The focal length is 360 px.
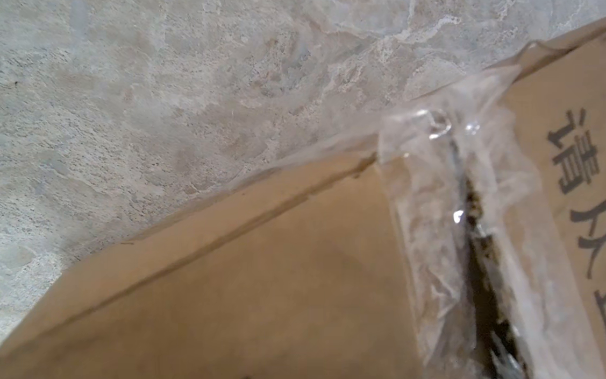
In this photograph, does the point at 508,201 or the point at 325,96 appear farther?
the point at 325,96

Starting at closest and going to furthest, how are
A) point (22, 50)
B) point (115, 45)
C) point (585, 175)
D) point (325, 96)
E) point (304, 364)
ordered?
point (304, 364)
point (585, 175)
point (22, 50)
point (115, 45)
point (325, 96)

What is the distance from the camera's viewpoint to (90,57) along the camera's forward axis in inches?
8.32

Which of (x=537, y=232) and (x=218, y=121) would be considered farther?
(x=218, y=121)

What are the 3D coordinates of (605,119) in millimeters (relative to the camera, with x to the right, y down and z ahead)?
(92, -19, 133)

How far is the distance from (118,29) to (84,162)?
8.4 cm

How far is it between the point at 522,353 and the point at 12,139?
24.6 cm

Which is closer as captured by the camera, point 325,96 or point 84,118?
point 84,118

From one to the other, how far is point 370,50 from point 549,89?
237mm

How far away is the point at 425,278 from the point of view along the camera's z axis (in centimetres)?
9.1

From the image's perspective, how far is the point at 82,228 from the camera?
7.77 inches

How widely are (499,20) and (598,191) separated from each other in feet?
1.228

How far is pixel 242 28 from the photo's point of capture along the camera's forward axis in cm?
27.3

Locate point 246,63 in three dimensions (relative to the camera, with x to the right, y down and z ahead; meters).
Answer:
(-0.045, -0.086, 0.271)

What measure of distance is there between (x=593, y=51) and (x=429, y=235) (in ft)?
0.288

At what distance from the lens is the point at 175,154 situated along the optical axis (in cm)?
23.4

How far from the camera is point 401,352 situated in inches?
3.34

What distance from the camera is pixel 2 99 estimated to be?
7.20 inches

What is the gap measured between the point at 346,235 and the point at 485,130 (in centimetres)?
5.1

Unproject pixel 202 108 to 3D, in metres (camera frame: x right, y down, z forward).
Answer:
(-0.072, -0.052, 0.248)

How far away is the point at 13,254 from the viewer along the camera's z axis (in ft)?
0.578

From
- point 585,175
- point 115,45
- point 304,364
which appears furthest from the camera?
point 115,45

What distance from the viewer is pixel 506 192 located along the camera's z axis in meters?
0.104
